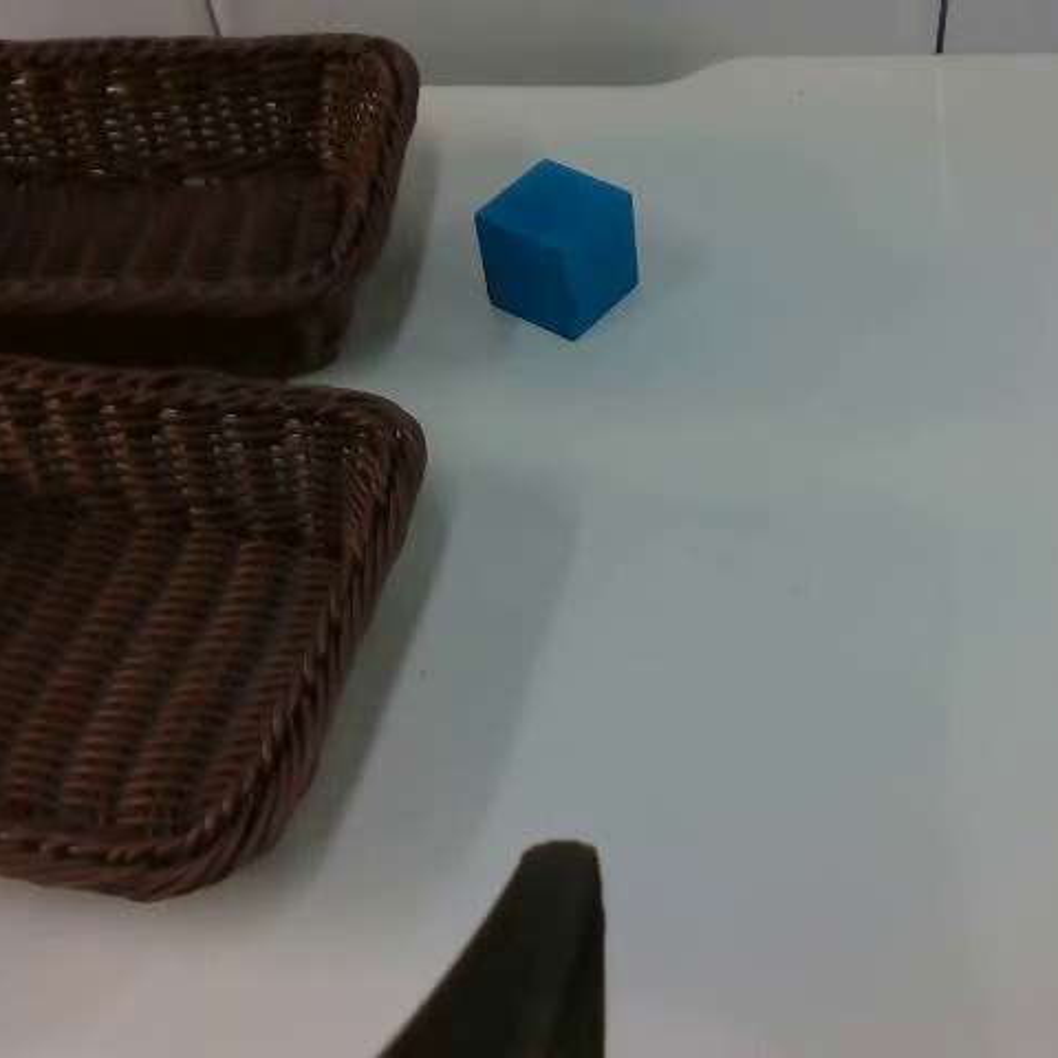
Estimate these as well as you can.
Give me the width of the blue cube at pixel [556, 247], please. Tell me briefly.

78 mm, roughly.

